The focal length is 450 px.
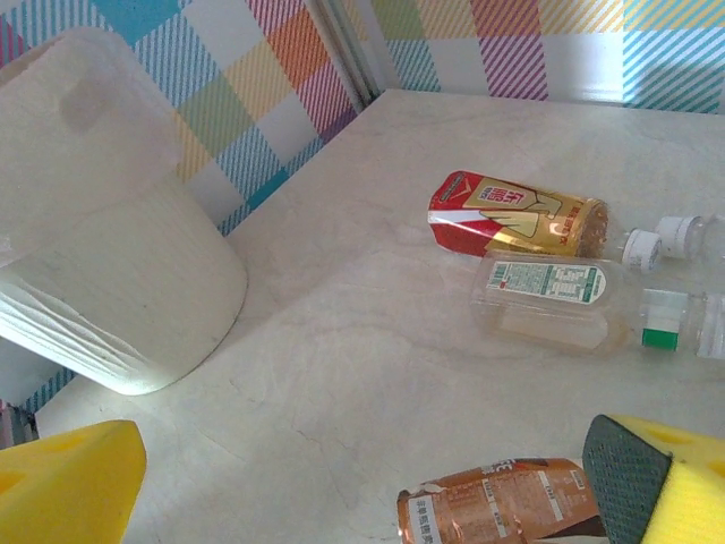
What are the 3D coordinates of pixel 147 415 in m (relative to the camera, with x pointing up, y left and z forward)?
(-0.153, 0.226, 0.478)

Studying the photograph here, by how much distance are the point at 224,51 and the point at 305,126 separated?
0.17 meters

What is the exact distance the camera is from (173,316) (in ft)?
1.48

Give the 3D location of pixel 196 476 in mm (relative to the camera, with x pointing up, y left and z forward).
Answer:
(-183, 145, 399)

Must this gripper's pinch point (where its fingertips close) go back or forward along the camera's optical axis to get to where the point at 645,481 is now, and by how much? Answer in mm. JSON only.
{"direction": "back", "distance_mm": 18}

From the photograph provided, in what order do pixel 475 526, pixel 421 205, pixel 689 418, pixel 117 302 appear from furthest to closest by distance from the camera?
pixel 421 205, pixel 117 302, pixel 689 418, pixel 475 526

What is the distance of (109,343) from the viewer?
42.4cm

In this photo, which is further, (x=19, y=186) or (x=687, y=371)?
(x=19, y=186)

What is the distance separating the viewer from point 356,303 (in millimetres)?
456

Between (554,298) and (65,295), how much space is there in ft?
1.28

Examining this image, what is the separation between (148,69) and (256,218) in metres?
0.23

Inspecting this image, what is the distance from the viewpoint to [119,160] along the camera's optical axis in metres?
0.38

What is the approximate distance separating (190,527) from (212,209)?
461mm

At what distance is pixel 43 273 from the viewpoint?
14.04 inches

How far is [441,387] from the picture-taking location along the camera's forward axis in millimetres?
357

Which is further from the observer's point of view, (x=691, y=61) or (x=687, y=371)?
(x=691, y=61)

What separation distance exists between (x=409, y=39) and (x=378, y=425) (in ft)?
1.78

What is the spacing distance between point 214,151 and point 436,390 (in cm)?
50.2

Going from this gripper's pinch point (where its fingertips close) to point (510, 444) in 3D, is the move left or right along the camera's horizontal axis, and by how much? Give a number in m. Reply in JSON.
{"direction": "right", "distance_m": 0.105}

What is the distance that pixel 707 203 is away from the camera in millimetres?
363

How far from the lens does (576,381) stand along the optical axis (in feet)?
1.04

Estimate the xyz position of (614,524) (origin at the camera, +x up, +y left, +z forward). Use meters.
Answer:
(-0.048, -0.049, 0.084)

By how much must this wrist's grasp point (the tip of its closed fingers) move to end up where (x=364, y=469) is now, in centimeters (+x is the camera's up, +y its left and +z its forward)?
(-11.5, -0.4, 24.7)

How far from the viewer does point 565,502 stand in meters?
0.23

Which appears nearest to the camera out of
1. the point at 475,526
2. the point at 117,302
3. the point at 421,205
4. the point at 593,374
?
the point at 475,526

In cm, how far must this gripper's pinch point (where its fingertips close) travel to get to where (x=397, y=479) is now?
26.0

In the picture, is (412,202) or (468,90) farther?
(468,90)
